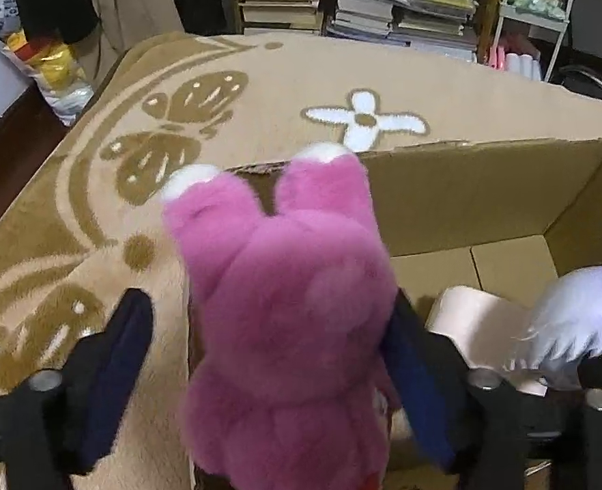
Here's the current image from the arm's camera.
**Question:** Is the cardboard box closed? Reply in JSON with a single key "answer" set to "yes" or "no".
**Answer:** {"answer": "no"}

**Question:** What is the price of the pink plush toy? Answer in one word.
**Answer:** Unknown

**Question:** what is distance of the point at column 412, row 117 to the camera
**Answer:** 37.7 cm or so.

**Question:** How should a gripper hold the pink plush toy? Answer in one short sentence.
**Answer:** Grip it gently around the middle of its body, since it is soft and squashes easily.

**Question:** What's nearer the camera in this picture, the beige patterned rug at pixel column 257, row 110 or the point at column 479, row 339?
**Answer:** It's the point at column 479, row 339.

